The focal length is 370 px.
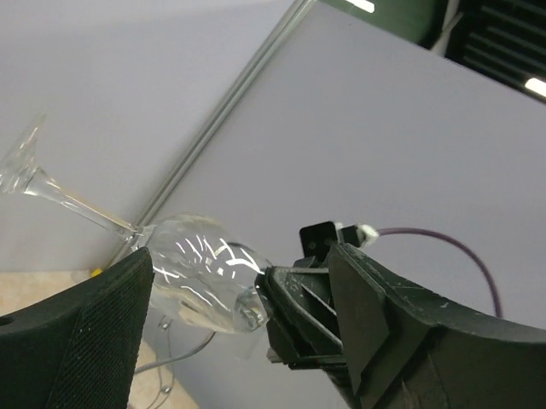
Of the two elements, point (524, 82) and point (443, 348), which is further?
point (524, 82)

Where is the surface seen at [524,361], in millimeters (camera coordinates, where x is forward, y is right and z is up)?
(53, 35, -22)

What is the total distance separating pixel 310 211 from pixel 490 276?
371 millimetres

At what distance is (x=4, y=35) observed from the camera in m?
0.488

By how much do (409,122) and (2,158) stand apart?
789 millimetres

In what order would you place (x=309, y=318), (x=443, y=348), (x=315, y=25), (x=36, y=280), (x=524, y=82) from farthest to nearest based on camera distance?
(x=524, y=82) > (x=315, y=25) > (x=36, y=280) > (x=309, y=318) > (x=443, y=348)

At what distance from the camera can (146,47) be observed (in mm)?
678

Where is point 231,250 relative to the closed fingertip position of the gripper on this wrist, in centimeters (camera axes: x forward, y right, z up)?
(8.9, -1.6, -1.0)

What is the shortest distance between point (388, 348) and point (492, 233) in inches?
29.69

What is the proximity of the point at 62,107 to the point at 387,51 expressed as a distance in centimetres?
68.9

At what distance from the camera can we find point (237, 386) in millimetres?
863

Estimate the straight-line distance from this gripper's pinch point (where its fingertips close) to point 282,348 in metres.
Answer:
0.157

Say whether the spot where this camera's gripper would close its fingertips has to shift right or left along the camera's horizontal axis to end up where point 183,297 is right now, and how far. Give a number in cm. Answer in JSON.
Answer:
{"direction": "left", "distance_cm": 4.4}

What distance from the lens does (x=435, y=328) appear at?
0.071 metres

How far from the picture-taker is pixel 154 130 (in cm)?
83.1

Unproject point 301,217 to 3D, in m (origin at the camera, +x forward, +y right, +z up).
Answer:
(0.867, 0.064, -0.031)

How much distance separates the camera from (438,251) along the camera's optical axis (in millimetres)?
759

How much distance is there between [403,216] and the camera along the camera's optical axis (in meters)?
0.792

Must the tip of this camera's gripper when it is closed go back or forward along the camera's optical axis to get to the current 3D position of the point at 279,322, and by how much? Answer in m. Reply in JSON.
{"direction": "forward", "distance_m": 0.109}

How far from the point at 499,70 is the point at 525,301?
2.205 meters

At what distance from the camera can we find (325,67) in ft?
2.911

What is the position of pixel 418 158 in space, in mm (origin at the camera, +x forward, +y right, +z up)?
(797, 304, 98)

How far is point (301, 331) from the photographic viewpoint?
257 millimetres

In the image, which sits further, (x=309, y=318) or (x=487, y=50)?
(x=487, y=50)

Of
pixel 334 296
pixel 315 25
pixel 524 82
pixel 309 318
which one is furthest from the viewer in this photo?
pixel 524 82

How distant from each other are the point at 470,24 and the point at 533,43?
356 mm

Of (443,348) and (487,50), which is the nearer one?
(443,348)
